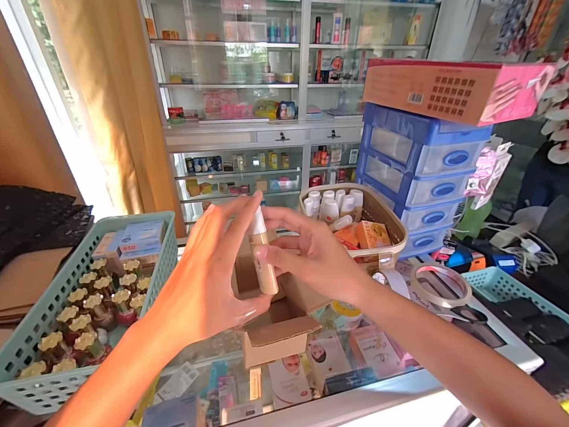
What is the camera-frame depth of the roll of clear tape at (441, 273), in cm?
45.3
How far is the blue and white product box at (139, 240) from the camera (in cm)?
44.7
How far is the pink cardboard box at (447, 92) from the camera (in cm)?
38.9
